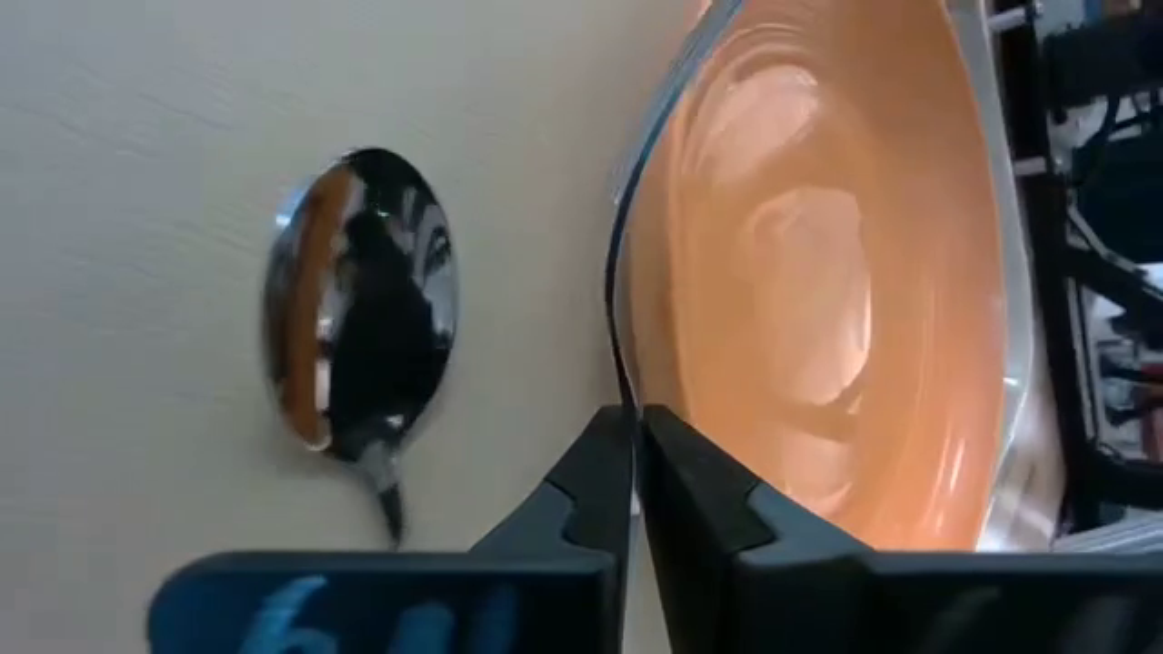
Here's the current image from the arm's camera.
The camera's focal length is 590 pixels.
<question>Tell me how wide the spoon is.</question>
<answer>About 0.034 metres</answer>
